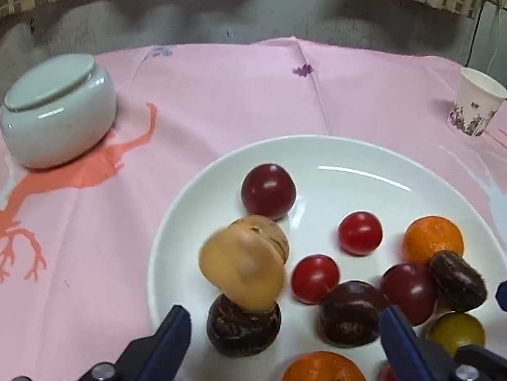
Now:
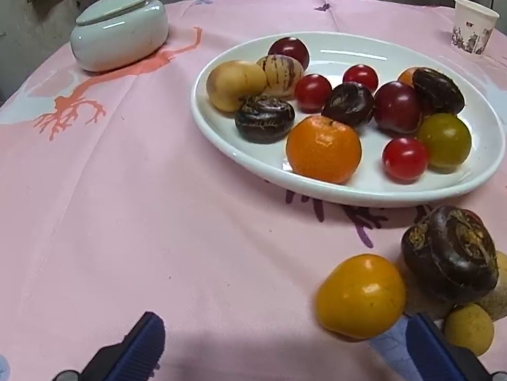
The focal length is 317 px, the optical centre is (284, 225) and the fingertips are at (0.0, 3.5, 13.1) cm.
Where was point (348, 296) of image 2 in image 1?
out of view
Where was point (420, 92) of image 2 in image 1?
[437, 284]
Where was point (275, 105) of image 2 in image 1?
[257, 314]
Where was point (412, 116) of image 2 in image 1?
[425, 311]
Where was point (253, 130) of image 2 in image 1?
[230, 347]
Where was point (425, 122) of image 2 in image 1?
[440, 323]
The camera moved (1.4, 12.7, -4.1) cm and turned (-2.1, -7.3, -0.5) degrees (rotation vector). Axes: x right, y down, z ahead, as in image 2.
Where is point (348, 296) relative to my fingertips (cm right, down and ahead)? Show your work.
In image 1: out of view, so can't triangulate
Depth ≈ 12.8 cm
Right of the camera = (x - centre x) × depth / focal length = (348 - 284) × 12.8 / 317 = 2.6 cm
Down from the camera = (y - centre y) × depth / focal length = (296 - 225) × 12.8 / 317 = 2.9 cm
Offset = (right, down, depth) - fingertips = (2.6, 2.9, 12.8) - (0.0, 3.5, 13.1) = (2.6, -0.6, -0.3) cm
If I closed now, would that point be between the fingertips? maybe
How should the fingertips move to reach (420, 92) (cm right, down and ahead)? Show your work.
In image 1: (437, 284)
Lens distortion: too large to triangulate
Depth ≈ 19.9 cm
Right of the camera ≈ 9.8 cm
Down from the camera ≈ -9.6 cm
Offset = (right, down, depth) - fingertips = (9.8, -9.6, 19.9) - (0.0, 3.5, 13.1) = (9.8, -13.1, 6.8) cm
If I closed now, would that point be between the fingertips? no
